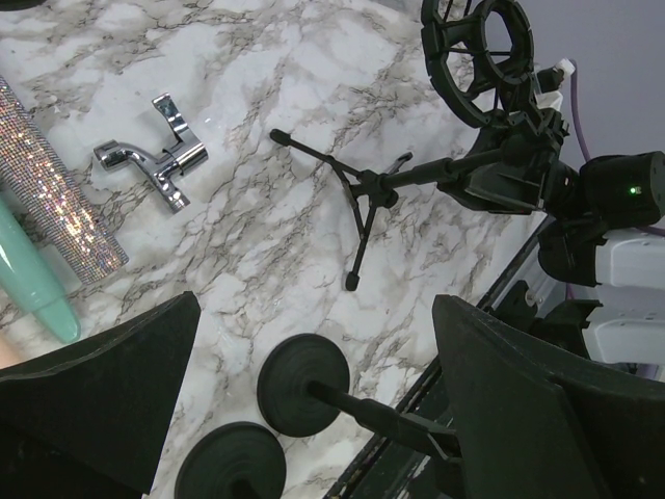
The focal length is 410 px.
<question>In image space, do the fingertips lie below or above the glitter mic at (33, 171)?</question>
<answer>Below.</answer>
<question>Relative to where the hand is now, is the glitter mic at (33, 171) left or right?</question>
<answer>Left.</answer>
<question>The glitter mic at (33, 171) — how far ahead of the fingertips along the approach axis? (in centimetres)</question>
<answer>Approx. 15.0 cm.</answer>
